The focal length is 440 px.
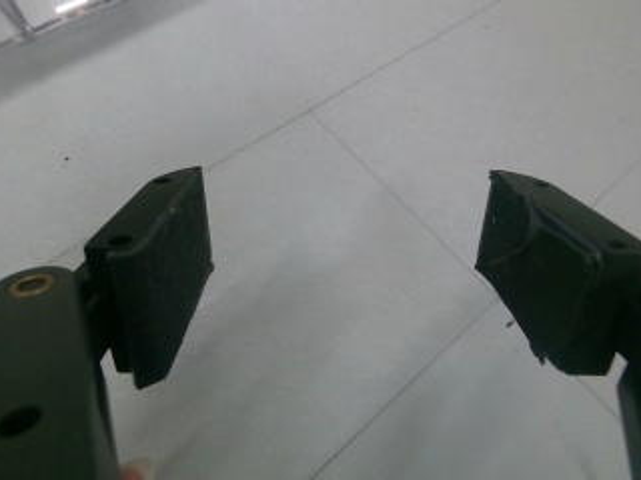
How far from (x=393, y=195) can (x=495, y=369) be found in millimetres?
63

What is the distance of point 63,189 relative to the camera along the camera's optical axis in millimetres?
138

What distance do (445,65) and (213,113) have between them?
3.76 inches

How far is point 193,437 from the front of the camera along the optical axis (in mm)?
110

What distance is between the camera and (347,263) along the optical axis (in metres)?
0.136

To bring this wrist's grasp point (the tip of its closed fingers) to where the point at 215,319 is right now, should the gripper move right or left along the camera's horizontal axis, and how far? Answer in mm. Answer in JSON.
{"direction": "left", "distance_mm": 34}

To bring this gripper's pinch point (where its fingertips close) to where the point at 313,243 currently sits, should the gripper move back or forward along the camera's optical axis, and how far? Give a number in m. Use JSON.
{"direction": "forward", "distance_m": 0.030}

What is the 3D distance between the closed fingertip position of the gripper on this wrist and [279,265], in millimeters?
33

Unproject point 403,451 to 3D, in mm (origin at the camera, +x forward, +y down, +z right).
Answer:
(114, 55, 22)

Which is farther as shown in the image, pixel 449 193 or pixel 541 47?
pixel 541 47

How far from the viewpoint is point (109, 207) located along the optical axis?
137mm

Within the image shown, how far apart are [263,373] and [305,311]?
0.021 meters

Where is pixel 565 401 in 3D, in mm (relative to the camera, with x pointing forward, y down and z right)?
(123, 46, 70)

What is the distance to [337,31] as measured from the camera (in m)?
0.182

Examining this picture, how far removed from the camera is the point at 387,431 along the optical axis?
115mm

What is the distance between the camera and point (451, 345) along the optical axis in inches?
5.01

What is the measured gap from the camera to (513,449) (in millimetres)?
117

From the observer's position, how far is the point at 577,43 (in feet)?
0.622

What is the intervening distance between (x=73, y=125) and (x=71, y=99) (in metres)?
0.012

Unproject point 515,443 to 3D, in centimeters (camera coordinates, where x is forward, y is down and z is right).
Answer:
(11.7, 5.5, 5.3)

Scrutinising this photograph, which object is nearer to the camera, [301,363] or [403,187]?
[301,363]

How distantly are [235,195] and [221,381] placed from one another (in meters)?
0.059

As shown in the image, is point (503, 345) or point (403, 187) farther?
point (403, 187)

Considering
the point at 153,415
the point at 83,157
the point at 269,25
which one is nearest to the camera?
the point at 153,415

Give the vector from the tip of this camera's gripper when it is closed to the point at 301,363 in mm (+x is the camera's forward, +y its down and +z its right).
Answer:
(13, 39, -9)

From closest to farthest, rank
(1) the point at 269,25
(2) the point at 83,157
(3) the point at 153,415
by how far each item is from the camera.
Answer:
(3) the point at 153,415 < (2) the point at 83,157 < (1) the point at 269,25

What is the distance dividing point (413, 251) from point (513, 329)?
0.124 ft
